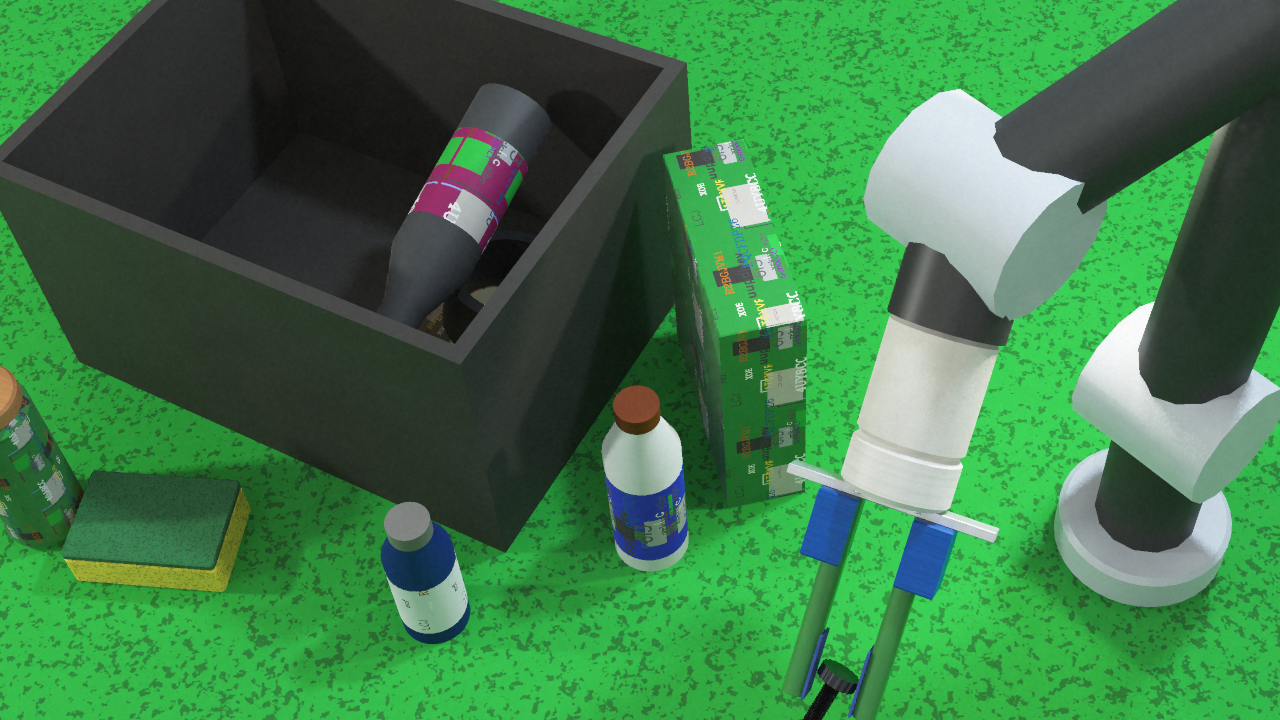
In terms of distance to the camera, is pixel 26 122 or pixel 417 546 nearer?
pixel 417 546

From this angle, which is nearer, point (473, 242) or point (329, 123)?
point (473, 242)

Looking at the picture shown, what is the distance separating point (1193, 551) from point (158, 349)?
75.0 cm

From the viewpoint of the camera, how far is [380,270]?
55.70 inches

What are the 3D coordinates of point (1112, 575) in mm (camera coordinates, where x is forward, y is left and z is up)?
(1163, -317, -144)

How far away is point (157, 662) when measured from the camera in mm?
1207

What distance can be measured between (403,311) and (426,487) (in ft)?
0.41

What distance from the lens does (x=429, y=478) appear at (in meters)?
1.21

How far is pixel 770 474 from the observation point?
1.23 meters

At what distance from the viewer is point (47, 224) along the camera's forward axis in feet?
4.00

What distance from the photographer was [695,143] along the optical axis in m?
1.49

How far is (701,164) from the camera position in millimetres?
1192

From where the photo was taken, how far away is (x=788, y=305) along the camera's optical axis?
3.641 feet

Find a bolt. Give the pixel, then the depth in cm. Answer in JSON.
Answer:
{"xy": [833, 685], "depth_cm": 97.8}

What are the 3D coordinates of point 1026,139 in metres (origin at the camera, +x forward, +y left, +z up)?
(0.897, -0.200, 0.114)

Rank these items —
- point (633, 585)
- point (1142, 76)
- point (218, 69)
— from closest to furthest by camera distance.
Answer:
point (1142, 76)
point (633, 585)
point (218, 69)

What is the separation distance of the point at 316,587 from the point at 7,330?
0.38 metres

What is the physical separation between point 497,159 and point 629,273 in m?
0.13
